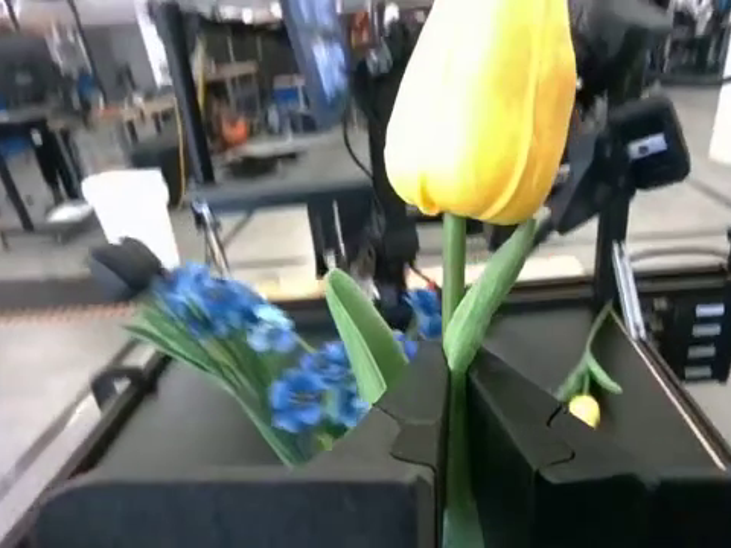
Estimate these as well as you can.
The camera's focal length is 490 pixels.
Of the surface at <472, 335> and the surface at <649, 455>, the camera is closer to the surface at <472, 335>.
Given the surface at <381, 355> and the surface at <708, 294>, the farther one from the lens is the surface at <708, 294>.
Given the surface at <38, 271> and the surface at <189, 60>, the farther one from the lens is the surface at <38, 271>.
A string stretched from the surface at <38, 271> to the surface at <472, 335> would measure 418.9 centimeters.
Relative to the camera, the surface at <282, 343> sits at a depth of 33.2 centimeters.
The estimated distance from the surface at <381, 355> to the surface at <282, 343> is 23.3 centimeters.
Taking depth into account, the surface at <649, 455> and the surface at <708, 294> are 39.7 centimeters apart.
